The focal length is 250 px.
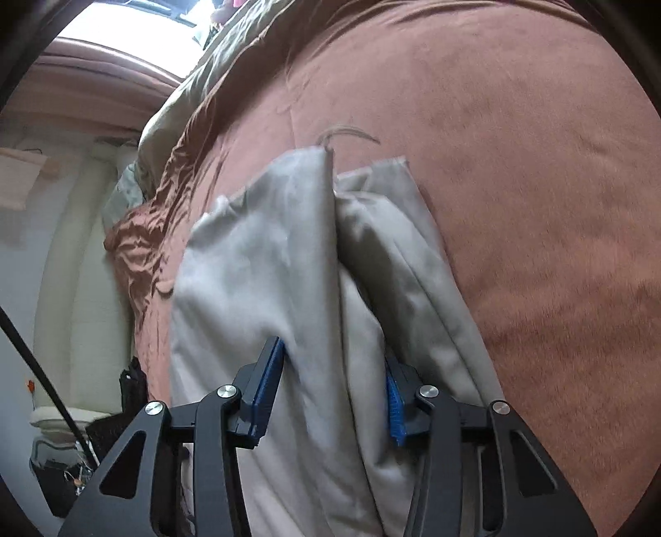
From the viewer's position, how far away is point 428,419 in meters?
0.068

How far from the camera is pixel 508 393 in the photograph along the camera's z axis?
0.281 ft

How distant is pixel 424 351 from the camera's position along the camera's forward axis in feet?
0.314

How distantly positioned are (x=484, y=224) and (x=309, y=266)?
0.091 meters

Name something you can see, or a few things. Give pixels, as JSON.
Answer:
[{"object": "brown cover", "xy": [537, 165]}]

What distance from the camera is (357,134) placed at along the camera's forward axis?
0.190 metres

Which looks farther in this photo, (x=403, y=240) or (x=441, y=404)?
(x=403, y=240)

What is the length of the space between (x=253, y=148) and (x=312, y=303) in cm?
32.3

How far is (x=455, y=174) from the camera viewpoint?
0.419 ft

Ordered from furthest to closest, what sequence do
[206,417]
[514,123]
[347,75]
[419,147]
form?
[347,75]
[419,147]
[514,123]
[206,417]

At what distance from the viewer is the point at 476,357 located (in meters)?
0.084

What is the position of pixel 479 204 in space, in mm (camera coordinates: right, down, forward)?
(80, -39, 115)

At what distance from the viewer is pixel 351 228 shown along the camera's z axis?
0.381ft

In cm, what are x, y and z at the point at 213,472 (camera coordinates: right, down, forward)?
(-2.7, 4.5, 4.3)

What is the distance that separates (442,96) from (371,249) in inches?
5.49

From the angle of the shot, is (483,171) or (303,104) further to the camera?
(303,104)

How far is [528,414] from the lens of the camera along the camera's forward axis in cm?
7.5
